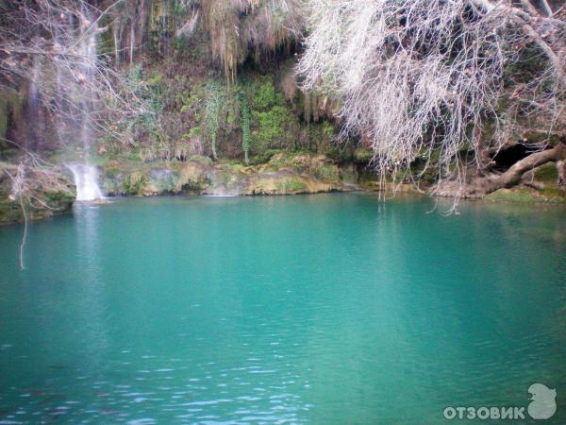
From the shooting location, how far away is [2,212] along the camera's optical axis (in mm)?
11438

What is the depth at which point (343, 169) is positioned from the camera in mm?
21281

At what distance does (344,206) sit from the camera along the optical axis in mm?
15672

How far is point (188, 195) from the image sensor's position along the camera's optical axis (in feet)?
62.9

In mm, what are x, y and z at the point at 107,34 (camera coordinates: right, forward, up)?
(-7028, 21078, 7103)

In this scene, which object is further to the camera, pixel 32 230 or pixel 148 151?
pixel 148 151

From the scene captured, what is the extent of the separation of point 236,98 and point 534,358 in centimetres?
1817

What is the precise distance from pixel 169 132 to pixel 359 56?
1462 cm

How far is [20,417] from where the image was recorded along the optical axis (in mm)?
3766

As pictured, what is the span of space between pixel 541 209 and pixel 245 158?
1129 cm

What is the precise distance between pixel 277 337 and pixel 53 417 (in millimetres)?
2244

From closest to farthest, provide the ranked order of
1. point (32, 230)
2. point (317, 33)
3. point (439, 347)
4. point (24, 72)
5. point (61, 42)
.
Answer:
point (24, 72), point (439, 347), point (61, 42), point (317, 33), point (32, 230)

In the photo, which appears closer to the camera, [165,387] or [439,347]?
[165,387]

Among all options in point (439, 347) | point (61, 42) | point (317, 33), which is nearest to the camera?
point (439, 347)

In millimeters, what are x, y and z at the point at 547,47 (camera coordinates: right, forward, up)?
(2983, 5949, 1856)

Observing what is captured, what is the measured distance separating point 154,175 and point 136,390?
51.0 ft

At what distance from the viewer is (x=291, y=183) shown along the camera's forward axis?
771 inches

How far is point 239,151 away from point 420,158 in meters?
7.17

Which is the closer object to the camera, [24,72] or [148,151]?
[24,72]

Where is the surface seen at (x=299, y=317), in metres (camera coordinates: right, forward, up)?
(0.18, 5.91, -1.18)

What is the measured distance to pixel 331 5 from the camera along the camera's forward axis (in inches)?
319

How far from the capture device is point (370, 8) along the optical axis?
7.30 metres

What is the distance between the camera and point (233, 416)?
384 centimetres
